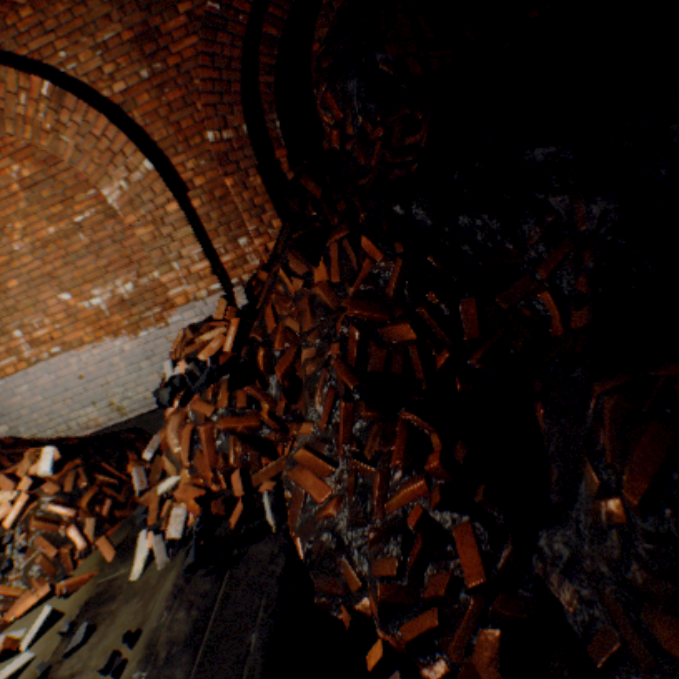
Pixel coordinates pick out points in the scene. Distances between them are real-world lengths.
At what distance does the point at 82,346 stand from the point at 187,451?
2685mm

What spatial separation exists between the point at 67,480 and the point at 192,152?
3.61 metres

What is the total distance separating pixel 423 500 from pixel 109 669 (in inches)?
90.7

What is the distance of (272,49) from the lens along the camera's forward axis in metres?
4.80

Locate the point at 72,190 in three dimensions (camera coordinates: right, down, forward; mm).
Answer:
(-2893, -1647, 5804)

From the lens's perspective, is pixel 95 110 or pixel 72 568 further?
pixel 72 568

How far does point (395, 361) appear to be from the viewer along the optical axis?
3499 millimetres

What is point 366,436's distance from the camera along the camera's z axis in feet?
11.0

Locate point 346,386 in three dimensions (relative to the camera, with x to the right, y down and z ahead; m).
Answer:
(0.06, 0.29, 3.48)

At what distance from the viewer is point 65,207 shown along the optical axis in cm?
588

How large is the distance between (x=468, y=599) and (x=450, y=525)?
32cm

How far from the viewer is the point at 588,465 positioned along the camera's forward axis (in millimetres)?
2151

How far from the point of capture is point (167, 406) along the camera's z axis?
538cm

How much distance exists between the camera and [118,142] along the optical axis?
201 inches

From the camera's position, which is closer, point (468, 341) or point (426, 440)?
point (426, 440)

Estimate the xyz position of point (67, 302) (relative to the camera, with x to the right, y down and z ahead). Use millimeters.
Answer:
(-3126, -470, 6317)

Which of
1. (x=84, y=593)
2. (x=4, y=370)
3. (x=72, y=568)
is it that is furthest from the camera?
(x=4, y=370)

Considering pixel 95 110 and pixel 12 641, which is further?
pixel 95 110

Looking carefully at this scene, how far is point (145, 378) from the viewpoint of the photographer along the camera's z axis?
663 centimetres

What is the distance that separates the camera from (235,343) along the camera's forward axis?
5.00 metres

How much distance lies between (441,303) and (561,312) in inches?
29.0

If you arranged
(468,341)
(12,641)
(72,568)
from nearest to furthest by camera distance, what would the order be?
(468,341) < (12,641) < (72,568)

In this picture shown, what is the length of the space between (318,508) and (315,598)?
0.49 m
